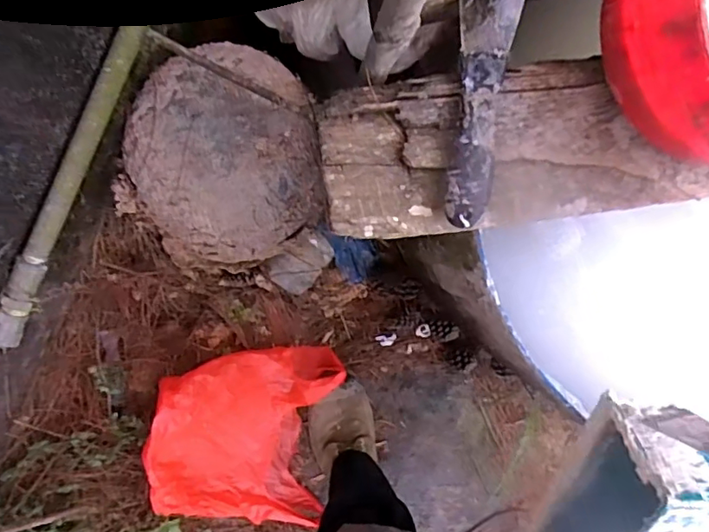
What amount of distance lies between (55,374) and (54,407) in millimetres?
50

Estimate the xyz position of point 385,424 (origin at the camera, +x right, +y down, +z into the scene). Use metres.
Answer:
(0.053, 0.272, 0.963)

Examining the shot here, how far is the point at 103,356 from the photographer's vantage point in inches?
32.95

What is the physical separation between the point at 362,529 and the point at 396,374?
1.090 feet

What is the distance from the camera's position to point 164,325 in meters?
0.849

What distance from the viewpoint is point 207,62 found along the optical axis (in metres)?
0.620

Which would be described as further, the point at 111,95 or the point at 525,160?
the point at 111,95

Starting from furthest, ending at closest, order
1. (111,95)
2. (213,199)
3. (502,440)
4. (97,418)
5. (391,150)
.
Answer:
(502,440)
(97,418)
(213,199)
(111,95)
(391,150)

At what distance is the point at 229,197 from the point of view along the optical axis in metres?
0.660

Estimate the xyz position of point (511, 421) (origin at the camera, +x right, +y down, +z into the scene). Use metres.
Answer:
(0.270, 0.269, 0.982)

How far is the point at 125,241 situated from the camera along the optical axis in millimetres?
836

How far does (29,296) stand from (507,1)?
1.818 ft

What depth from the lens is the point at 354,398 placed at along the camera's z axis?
900mm

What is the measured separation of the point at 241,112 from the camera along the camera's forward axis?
0.673 meters

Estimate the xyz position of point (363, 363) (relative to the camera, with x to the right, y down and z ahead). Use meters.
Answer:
(0.014, 0.162, 0.935)

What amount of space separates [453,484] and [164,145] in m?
0.743

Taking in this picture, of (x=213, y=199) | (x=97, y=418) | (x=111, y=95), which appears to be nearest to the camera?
(x=111, y=95)

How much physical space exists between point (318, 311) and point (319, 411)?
16.1 cm

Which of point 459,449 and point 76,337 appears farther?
point 459,449

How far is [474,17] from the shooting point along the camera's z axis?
14.53 inches

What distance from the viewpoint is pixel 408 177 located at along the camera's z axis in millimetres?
393

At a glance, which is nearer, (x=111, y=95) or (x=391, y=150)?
(x=391, y=150)

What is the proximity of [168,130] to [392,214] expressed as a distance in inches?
15.67
